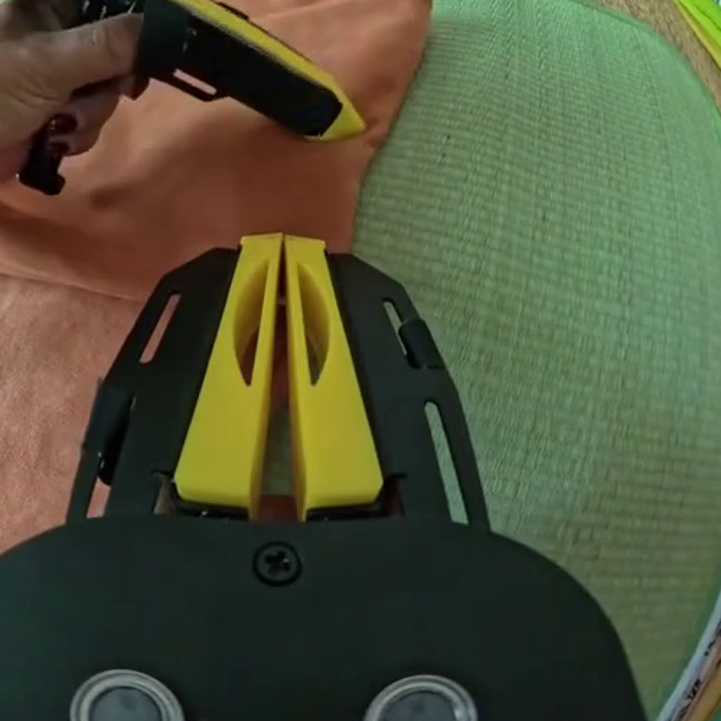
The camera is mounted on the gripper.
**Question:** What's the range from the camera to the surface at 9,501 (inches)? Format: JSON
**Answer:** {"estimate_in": 6.4}

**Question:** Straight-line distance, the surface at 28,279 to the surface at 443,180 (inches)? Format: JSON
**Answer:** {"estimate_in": 10.1}

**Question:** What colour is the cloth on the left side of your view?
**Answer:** The cloth is orange.

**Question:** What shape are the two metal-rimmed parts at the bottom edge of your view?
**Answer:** Round

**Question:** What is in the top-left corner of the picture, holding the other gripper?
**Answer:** A person's hand

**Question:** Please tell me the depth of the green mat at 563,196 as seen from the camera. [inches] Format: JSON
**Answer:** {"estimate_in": 8.5}

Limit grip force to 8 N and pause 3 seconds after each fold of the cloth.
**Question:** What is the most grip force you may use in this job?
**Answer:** 8 N

